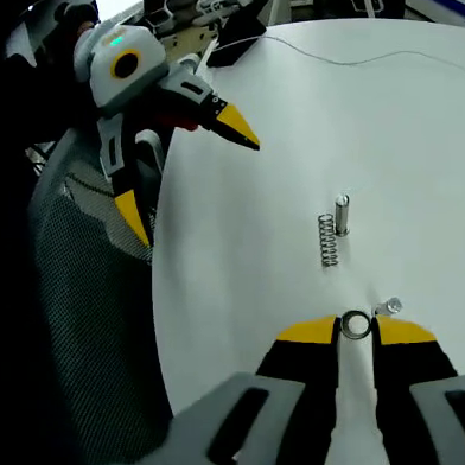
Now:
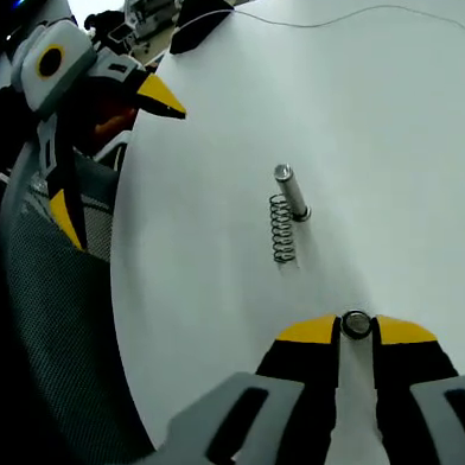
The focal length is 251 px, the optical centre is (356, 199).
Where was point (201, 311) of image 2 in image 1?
[249, 303]
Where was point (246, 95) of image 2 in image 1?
[287, 124]
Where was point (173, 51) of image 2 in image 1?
[210, 64]
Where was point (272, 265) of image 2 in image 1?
[316, 268]
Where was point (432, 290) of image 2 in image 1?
[436, 294]
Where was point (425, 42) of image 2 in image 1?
[439, 91]
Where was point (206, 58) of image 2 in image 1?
[244, 78]
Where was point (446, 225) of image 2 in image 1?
[448, 248]
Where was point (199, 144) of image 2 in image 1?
[246, 161]
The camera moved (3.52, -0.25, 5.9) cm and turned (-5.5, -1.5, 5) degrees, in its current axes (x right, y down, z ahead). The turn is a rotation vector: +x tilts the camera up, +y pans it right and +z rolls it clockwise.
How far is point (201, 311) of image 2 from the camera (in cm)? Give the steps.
Match in image 1: (249, 303)
Lens distortion: too large to triangulate
Depth: about 15.2 cm
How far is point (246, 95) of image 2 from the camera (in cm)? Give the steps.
Match in image 1: (287, 124)
Lens distortion: too large to triangulate
Depth: about 26.2 cm
